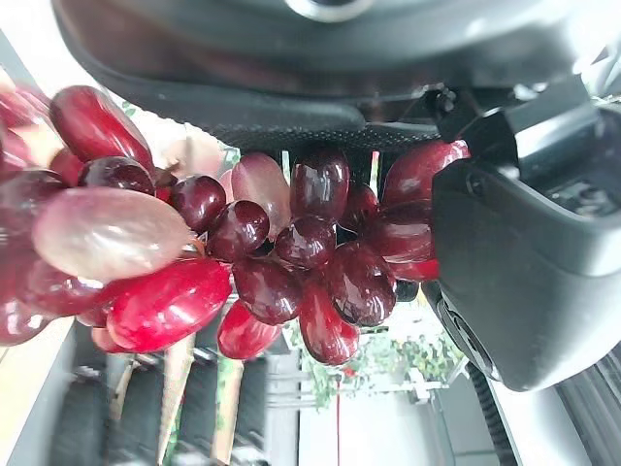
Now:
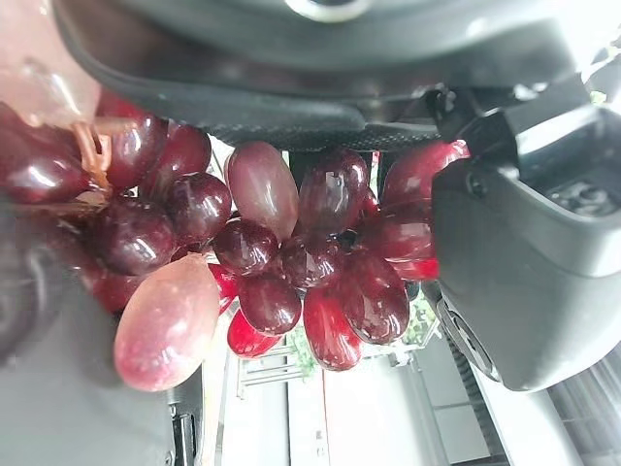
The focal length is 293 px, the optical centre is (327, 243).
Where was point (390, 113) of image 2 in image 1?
on the gripper
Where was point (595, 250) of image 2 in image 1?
on the gripper
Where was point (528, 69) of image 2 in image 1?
on the gripper
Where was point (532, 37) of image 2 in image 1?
on the gripper
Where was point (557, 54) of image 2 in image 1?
on the gripper
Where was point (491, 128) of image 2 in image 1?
on the gripper
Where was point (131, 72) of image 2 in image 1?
on the gripper
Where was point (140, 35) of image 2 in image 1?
on the gripper
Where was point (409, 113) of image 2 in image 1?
on the gripper
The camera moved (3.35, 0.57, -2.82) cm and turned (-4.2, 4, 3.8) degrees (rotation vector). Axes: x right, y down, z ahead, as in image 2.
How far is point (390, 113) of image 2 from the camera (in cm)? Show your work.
Same point in image 1: it moves with the camera, so can't triangulate
Depth by eye ≈ 6.1 cm
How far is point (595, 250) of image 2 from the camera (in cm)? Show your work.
Same point in image 1: it moves with the camera, so can't triangulate
Depth by eye ≈ 4.8 cm
